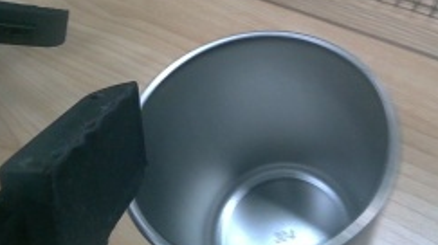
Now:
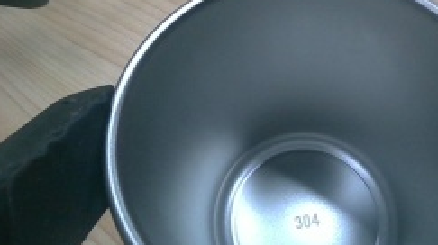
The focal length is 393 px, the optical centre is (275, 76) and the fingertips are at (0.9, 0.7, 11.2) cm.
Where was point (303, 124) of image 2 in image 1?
[280, 156]
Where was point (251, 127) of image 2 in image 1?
[238, 159]
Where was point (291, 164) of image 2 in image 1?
[272, 191]
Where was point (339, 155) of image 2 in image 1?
[311, 181]
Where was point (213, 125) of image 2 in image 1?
[207, 157]
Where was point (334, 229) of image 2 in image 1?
[307, 242]
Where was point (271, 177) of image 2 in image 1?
[256, 202]
